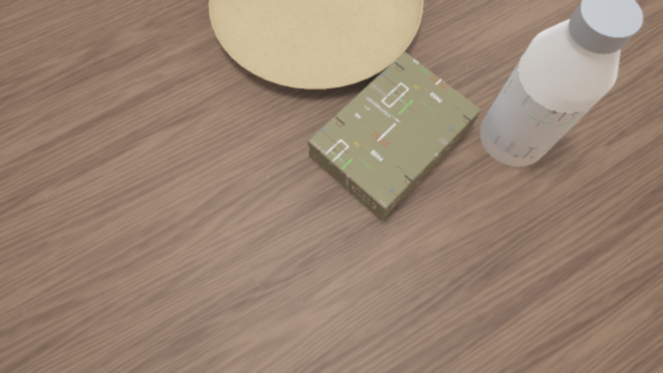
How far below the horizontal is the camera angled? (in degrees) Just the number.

69

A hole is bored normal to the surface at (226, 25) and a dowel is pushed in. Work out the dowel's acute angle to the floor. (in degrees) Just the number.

63

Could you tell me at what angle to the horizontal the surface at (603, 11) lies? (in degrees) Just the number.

0

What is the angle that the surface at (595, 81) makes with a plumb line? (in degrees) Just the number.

25

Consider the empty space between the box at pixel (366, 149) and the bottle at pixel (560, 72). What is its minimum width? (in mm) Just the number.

7

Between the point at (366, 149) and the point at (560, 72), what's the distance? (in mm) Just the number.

126

